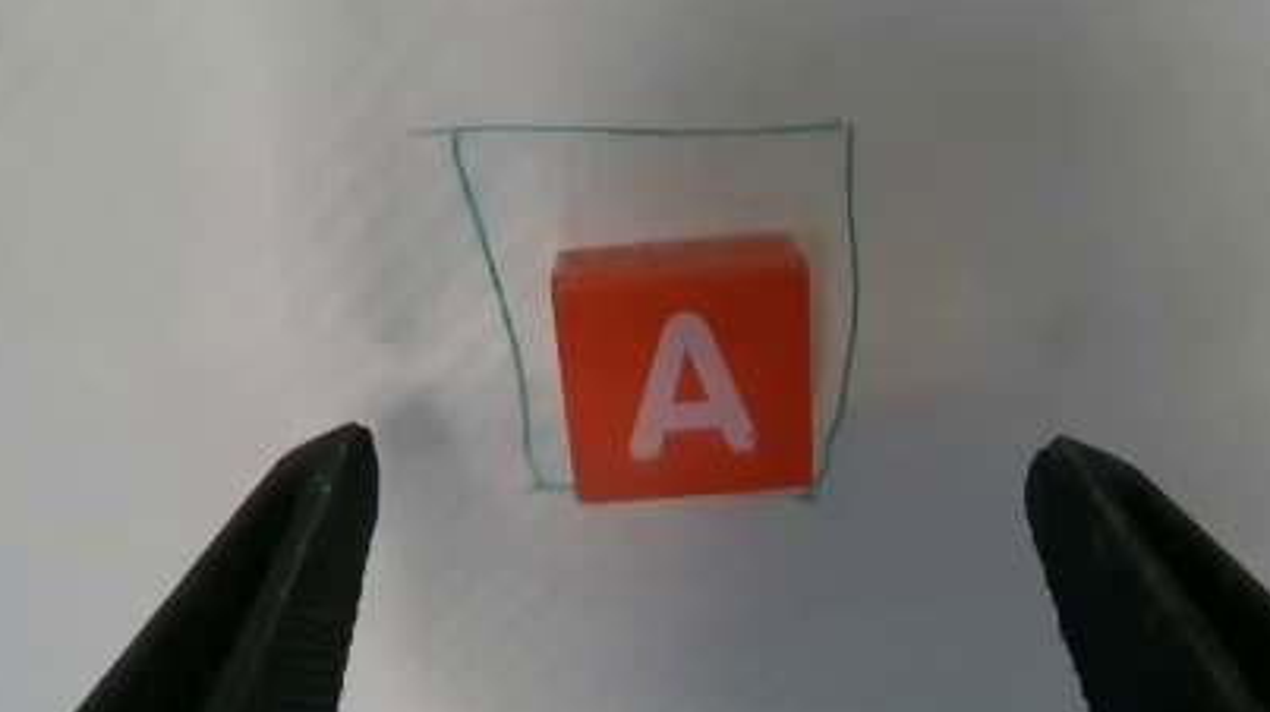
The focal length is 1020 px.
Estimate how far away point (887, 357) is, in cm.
13.4
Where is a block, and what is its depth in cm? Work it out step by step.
Pixel: (685, 307)
Edge pixels: (677, 239), (694, 494)
Apparent span = √((694 − 677)² + (494 − 239)²) = 256 px
Real span ≈ 3.1 cm
Distance = focal length × real span ÷ apparent span = 1020 × 3.1 ÷ 256 = 12.4 cm
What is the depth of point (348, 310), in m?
0.132
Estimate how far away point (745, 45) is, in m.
0.118
